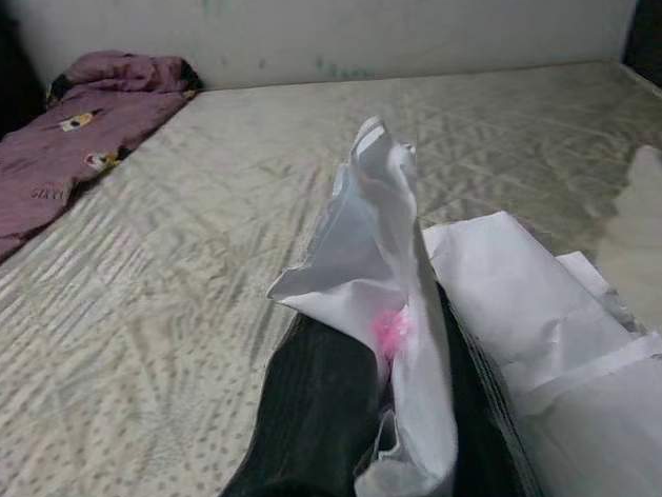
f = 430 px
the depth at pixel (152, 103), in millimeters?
Roughly 1157 millimeters

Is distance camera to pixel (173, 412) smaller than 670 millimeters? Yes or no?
Yes

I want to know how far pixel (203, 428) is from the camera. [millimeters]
Roughly 434 millimeters

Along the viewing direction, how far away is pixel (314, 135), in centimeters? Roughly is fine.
Roughly 96 centimeters

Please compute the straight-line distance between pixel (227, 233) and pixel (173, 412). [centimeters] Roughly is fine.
Roughly 32 centimeters

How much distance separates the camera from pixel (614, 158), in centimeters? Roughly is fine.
Roughly 75 centimeters

